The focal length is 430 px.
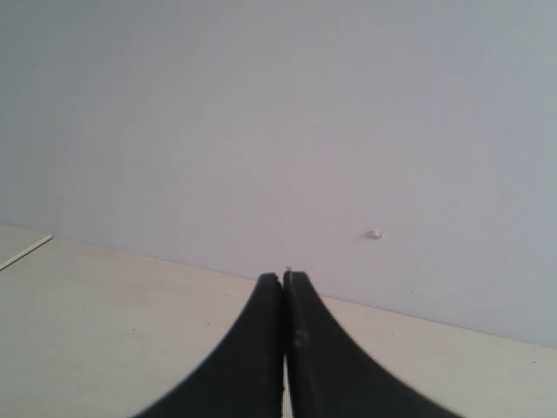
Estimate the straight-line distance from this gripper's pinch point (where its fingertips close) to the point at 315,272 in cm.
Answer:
59.7

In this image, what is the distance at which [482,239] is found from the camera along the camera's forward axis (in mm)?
642

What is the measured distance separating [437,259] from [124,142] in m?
0.52

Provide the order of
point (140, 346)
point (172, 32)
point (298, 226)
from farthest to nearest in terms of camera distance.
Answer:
point (298, 226) → point (172, 32) → point (140, 346)

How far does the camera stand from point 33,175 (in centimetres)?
71.0

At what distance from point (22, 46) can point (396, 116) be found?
21.61 inches

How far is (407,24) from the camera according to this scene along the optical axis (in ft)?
1.80

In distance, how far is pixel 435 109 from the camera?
583mm

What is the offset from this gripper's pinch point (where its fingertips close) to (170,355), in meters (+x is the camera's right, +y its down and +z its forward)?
(-0.130, 0.167, 0.398)

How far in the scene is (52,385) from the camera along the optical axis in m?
0.45

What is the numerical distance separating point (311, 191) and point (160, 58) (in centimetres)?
29.0

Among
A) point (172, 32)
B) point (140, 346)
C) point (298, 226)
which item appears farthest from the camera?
point (298, 226)

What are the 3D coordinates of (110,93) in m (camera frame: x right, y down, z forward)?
(-0.248, -0.142, 0.640)

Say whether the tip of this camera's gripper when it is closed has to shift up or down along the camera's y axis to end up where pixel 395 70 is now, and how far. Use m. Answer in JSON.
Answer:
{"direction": "up", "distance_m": 0.190}

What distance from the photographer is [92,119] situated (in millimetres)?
659

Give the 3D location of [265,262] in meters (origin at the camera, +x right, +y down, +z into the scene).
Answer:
(-0.019, 0.121, 0.710)

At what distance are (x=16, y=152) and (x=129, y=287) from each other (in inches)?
11.44

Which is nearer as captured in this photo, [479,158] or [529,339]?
[479,158]

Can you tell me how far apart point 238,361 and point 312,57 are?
55.0cm

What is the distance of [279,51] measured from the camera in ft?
1.92

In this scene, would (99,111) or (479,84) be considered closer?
(479,84)

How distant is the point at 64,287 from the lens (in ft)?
2.02

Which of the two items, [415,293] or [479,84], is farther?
[415,293]

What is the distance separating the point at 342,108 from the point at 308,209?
0.538 ft

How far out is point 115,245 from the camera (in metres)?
0.74

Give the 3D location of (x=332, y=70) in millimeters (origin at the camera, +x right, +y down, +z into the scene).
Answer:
(76, -162, 583)

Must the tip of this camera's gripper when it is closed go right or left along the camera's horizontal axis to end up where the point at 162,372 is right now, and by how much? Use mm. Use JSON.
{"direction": "left", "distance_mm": 131}
